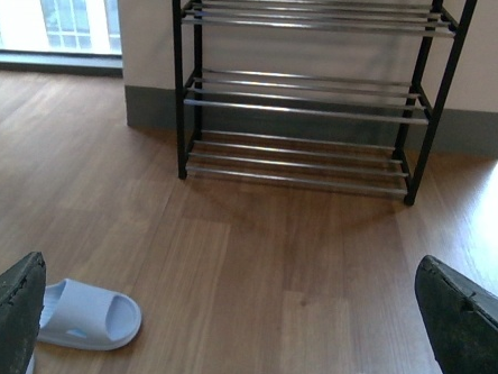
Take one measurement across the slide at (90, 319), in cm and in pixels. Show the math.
Physical size ≈ 9.2 cm
Endpoints: (85, 349), (97, 287)
Size in the image = sqrt((97 - 85)^2 + (349 - 287)^2) = 63 px
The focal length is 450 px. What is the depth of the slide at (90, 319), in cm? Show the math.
Depth = focal length * physical size / size in the image = 450 * 9.2 / 63 = 65.7 cm
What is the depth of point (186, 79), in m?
1.120
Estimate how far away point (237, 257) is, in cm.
82.4
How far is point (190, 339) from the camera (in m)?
0.683
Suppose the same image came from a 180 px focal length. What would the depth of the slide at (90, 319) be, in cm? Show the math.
Depth = focal length * physical size / size in the image = 180 * 9.2 / 63 = 26.3 cm
